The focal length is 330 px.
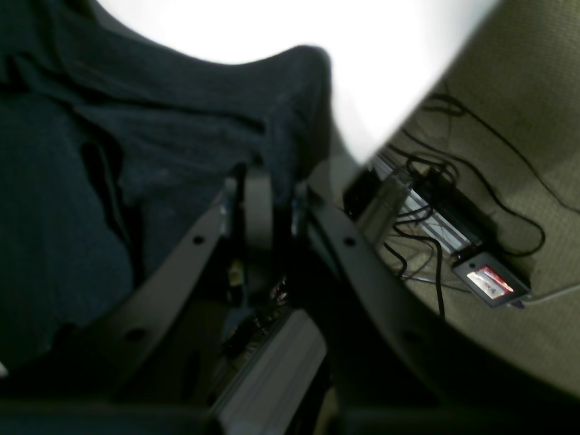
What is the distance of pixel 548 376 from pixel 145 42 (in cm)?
110.9

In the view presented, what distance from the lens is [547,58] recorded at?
635mm

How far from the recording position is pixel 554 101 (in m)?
0.654

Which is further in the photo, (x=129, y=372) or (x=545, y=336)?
(x=545, y=336)

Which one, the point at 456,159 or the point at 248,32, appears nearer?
the point at 248,32

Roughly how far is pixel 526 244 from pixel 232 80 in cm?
84.3

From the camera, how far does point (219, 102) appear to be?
143mm

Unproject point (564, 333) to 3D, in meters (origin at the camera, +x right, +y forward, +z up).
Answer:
(0.641, 0.799, -0.272)

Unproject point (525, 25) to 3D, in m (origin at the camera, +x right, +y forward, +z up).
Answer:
(0.435, 0.631, 0.356)

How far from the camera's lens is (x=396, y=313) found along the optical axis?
63mm

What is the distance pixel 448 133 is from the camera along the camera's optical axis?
752 mm

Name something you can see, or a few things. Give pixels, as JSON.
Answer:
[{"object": "dark cloth", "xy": [37, 182]}]

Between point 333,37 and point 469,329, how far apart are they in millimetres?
968

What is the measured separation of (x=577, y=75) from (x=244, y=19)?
74.8 centimetres

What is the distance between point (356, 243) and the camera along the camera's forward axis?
83 millimetres

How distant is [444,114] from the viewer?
743mm

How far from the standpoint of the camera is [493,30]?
653mm

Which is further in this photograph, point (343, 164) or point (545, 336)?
point (545, 336)
